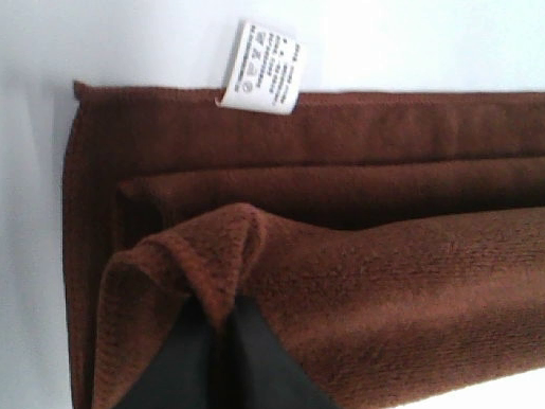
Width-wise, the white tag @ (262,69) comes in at 1.2 inches.
